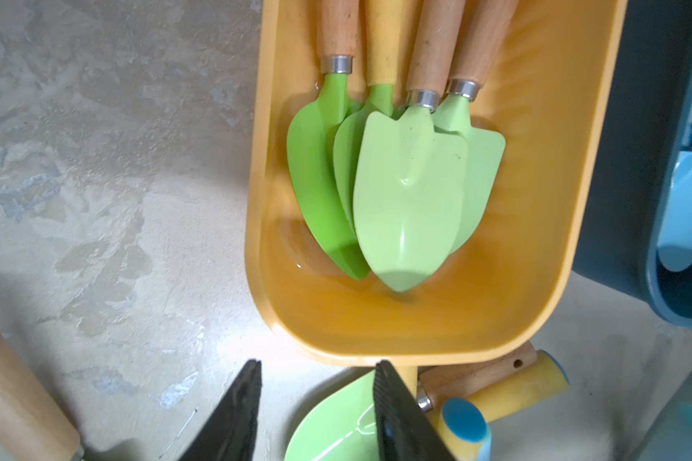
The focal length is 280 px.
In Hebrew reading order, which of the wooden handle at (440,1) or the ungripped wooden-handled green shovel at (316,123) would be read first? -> the wooden handle
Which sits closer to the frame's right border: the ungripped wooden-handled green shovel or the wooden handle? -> the wooden handle
